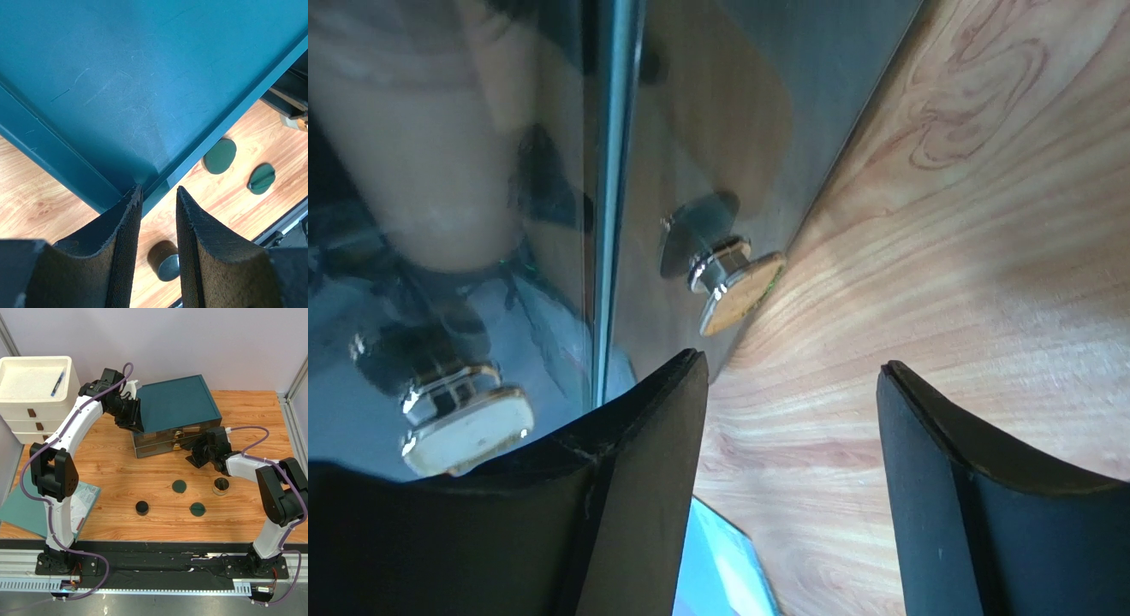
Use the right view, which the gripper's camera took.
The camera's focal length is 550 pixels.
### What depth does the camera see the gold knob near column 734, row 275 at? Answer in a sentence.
The gold knob near column 734, row 275 lies at roughly 0.160m from the camera.

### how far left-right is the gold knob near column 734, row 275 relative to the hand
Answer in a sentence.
The horizontal offset in the image from the tool tip to the gold knob near column 734, row 275 is 0.016m to the left.

